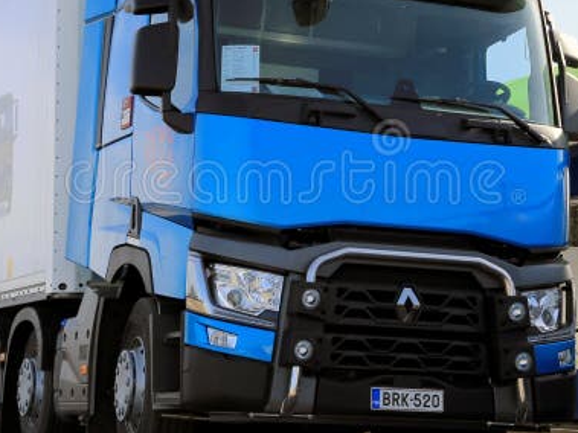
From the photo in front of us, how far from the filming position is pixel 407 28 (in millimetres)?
9140

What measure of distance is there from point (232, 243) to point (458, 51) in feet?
6.26

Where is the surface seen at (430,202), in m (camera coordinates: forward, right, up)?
(8.77, 0.82, 0.08)

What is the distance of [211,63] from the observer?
8.69 metres

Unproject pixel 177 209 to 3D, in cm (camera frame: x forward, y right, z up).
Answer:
(878, -65, 4)

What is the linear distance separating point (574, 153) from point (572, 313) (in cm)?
697

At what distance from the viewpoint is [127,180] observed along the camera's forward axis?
9.75m

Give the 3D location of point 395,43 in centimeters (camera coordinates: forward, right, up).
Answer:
(907, 64, 104)

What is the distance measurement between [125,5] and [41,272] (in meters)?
2.30

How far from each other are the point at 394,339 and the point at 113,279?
2.14 metres

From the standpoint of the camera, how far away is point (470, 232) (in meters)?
8.85

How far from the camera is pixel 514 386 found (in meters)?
8.91

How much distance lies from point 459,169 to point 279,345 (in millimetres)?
1494

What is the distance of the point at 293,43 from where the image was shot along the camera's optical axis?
28.9ft

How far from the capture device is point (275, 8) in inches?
350

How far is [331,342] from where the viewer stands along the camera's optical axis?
28.0 feet

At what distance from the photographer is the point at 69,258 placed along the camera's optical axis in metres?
11.1

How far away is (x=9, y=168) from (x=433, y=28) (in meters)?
4.75
